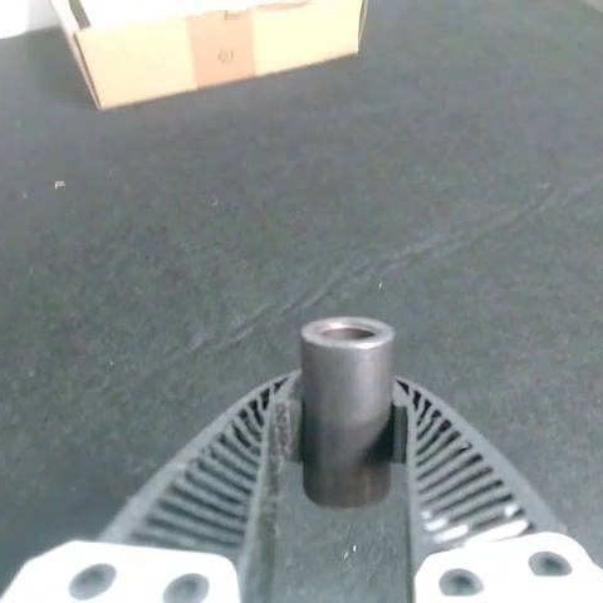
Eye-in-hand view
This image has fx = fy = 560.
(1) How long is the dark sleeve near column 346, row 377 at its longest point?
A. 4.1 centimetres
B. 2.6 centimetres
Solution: A.
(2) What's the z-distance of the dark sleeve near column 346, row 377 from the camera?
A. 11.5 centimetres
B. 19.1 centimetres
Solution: A.
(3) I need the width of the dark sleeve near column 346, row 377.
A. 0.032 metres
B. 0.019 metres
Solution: B.
